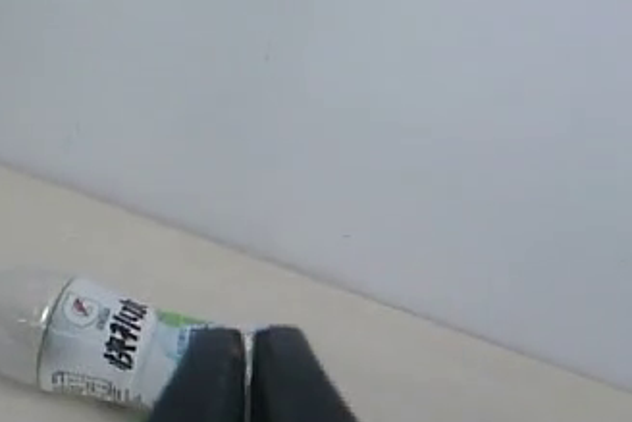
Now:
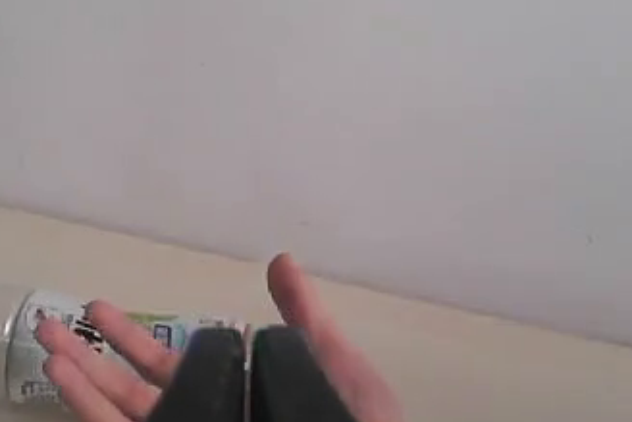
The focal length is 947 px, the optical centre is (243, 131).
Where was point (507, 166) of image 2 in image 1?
[563, 207]
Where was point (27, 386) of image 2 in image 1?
[58, 375]
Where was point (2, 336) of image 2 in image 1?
[39, 321]
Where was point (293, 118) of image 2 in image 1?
[349, 133]
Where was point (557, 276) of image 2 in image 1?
[601, 324]
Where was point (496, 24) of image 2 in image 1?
[569, 61]
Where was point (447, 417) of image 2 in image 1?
out of view
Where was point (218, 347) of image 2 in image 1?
on the gripper
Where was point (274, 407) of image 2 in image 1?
on the gripper
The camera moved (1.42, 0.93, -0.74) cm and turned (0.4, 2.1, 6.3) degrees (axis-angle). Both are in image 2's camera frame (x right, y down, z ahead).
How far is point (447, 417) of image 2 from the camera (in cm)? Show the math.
In image 1: out of view, so can't triangulate
Depth by eye ≈ 61.1 cm
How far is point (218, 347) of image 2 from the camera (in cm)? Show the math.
In image 1: it moves with the camera, so can't triangulate
Depth by eye ≈ 10.9 cm
